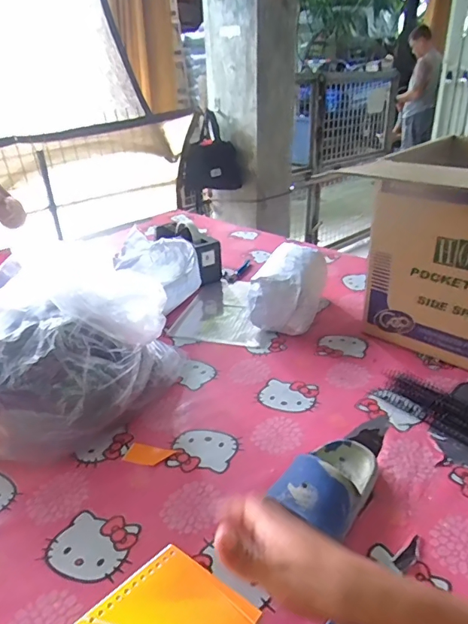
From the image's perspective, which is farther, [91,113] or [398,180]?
[91,113]

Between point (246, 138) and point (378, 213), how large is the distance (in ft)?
5.28

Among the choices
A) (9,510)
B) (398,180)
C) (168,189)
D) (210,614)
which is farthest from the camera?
(168,189)

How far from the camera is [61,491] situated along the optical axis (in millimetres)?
520

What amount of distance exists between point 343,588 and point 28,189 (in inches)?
71.69

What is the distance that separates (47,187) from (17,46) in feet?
1.69

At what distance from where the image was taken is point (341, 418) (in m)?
0.62

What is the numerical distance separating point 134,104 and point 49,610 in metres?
2.04

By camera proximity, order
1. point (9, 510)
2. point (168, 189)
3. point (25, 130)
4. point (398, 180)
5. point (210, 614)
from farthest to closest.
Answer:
point (168, 189)
point (25, 130)
point (398, 180)
point (9, 510)
point (210, 614)

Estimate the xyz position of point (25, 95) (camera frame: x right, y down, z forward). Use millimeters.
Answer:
(-799, -828, 1772)

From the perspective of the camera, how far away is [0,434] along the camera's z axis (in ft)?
1.72

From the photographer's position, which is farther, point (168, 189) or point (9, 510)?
point (168, 189)

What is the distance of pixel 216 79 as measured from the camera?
219.8 cm

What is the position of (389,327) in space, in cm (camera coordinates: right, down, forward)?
(25.8, 2.6, 76.8)

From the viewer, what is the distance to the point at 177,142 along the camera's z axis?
86.84 inches

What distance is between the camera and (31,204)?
1.79m

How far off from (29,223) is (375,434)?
163.4 cm

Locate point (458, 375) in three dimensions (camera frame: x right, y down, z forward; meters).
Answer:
(0.336, 0.095, 0.693)

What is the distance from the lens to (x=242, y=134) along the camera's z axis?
7.167ft

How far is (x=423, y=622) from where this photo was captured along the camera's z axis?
0.28 meters

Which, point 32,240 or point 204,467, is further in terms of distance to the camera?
point 32,240

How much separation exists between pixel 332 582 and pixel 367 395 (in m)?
0.40

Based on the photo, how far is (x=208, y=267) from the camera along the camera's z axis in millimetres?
989
